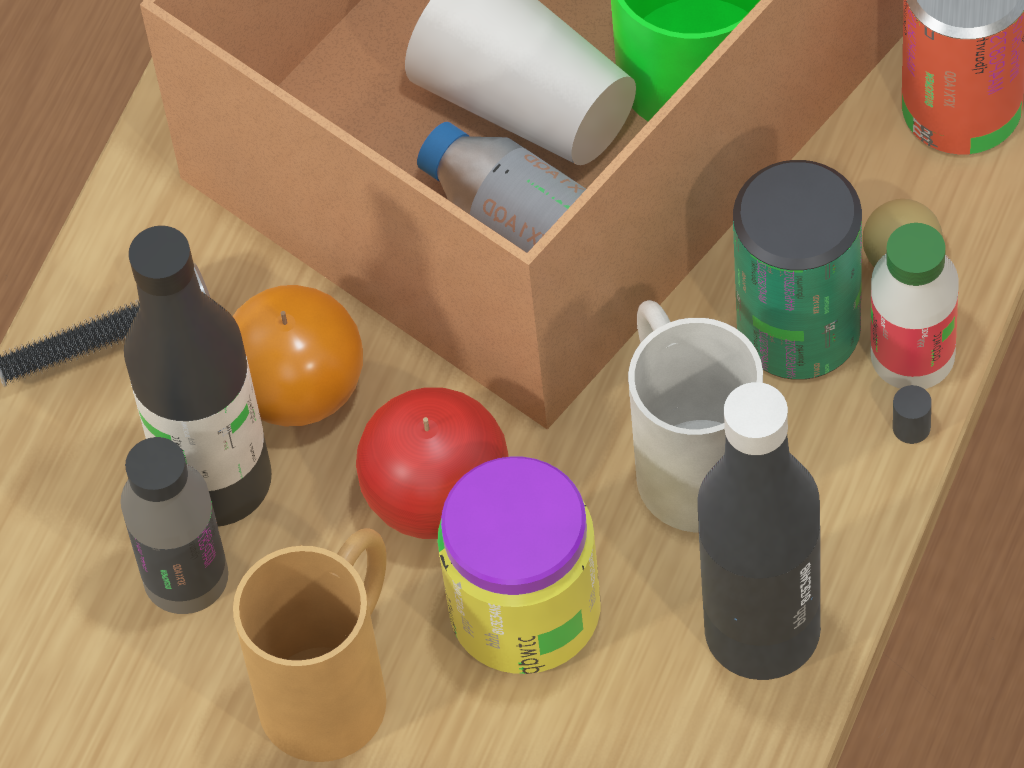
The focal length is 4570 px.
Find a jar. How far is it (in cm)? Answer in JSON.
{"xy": [519, 565], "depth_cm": 226.5}
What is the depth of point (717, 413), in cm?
240.2
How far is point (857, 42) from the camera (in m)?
2.47
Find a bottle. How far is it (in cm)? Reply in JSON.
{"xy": [914, 309], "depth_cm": 234.7}
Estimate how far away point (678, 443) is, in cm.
230.1
